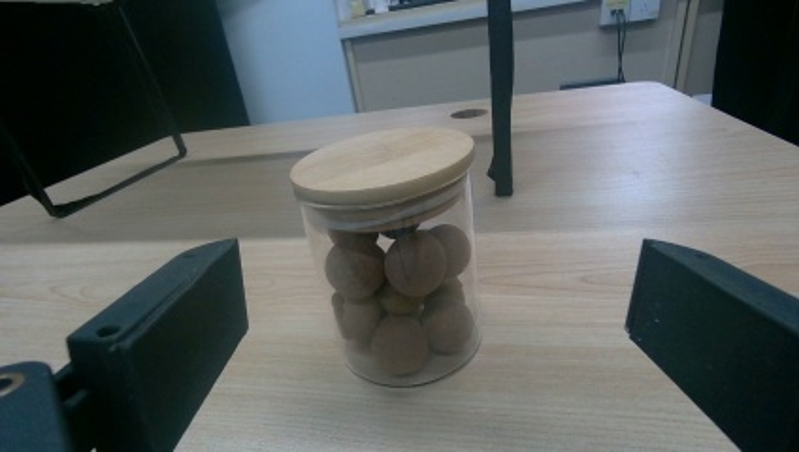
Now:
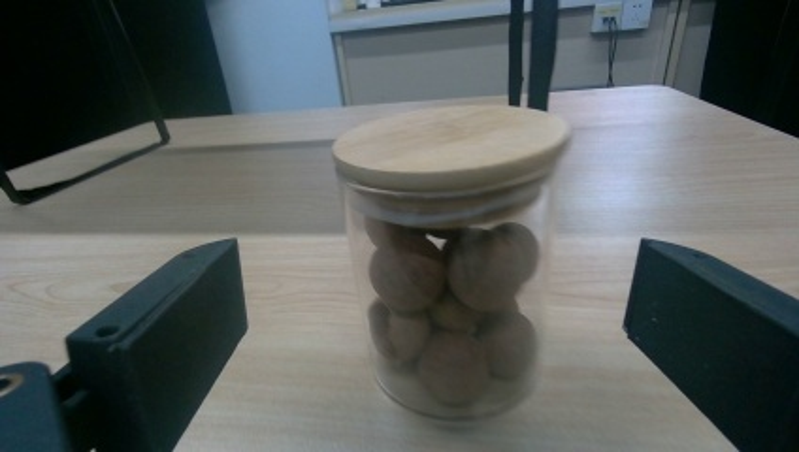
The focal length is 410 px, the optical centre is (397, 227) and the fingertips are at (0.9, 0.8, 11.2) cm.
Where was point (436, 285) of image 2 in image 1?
[375, 277]
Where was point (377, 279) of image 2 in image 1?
[329, 274]
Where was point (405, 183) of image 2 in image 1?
[335, 199]
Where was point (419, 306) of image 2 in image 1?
[363, 294]
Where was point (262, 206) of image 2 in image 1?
[266, 213]
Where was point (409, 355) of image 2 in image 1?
[362, 335]
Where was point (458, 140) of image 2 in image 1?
[385, 161]
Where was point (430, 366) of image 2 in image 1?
[378, 344]
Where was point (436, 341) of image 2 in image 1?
[384, 323]
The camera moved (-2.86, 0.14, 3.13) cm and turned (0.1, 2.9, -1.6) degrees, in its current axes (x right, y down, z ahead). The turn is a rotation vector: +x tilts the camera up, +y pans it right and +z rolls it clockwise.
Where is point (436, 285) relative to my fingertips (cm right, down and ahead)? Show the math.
Match in image 1: (375, 277)
Lens distortion: small
Corrected for the turn = (375, 277) rotated by (-0.1, -2.9, 1.6) degrees = (353, 277)
Parallax in x = 353 - 436 = -83 px
Pixels from centre = 353 - 397 = -44 px
Depth = (focal length * move right - pixels from centre * move ahead) / parallax = (410 * (-2.86) - (-44) * 3.13) / (-83) = (-1172.6 - (-137.72)) / (-83) = -1034.88 / (-83) = 12.5 cm
Right of the camera = (x - centre x) * depth / focal length = (436 - 397) * 12.5 / 410 = 1.2 cm
Down from the camera = (y - centre y) * depth / focal length = (285 - 227) * 12.5 / 410 = 1.8 cm
Offset = (right, down, depth) - fingertips = (1.2, 1.8, 12.5) - (0.9, 0.8, 11.2) = (0.3, 1.0, 1.3) cm
Between the fingers? maybe
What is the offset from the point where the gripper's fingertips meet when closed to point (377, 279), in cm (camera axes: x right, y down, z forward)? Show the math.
Match in image 1: (329, 274)
Lens distortion: small
Corrected for the turn = (329, 274) rotated by (-0.1, -2.9, 1.6) degrees = (306, 273)
Parallax in x = 306 - 377 = -71 px
Pixels from centre = 306 - 397 = -91 px
Depth = (focal length * move right - pixels from centre * move ahead) / parallax = (410 * (-2.86) - (-91) * 3.13) / (-71) = (-1172.6 - (-284.83)) / (-71) = -887.77 / (-71) = 12.5 cm
Right of the camera = (x - centre x) * depth / focal length = (377 - 397) * 12.5 / 410 = -0.6 cm
Down from the camera = (y - centre y) * depth / focal length = (279 - 227) * 12.5 / 410 = 1.6 cm
Offset = (right, down, depth) - fingertips = (-0.6, 1.6, 12.5) - (0.9, 0.8, 11.2) = (-1.5, 0.8, 1.3) cm
Between the fingers? maybe
